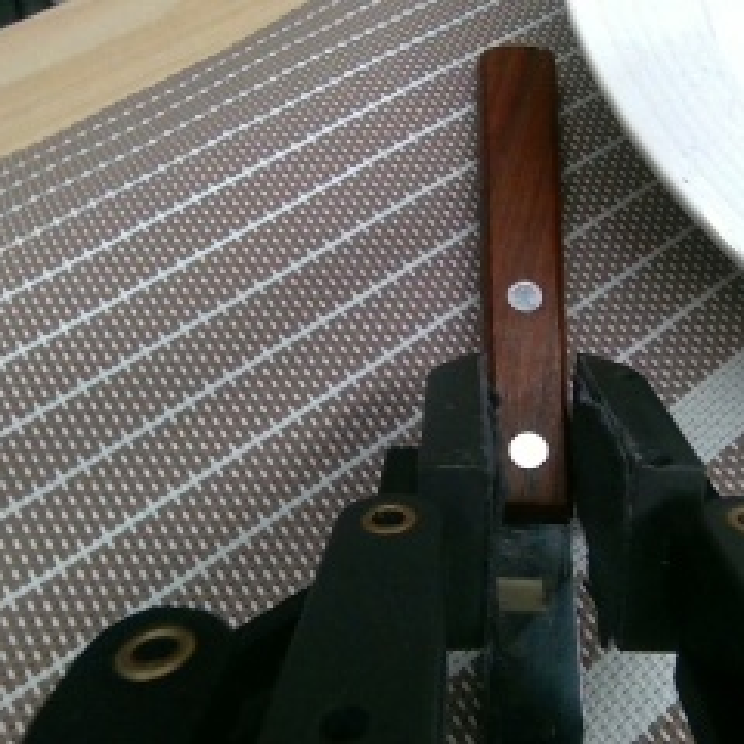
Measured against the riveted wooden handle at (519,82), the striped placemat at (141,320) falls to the left in the image.
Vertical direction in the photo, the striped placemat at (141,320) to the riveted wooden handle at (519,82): up.
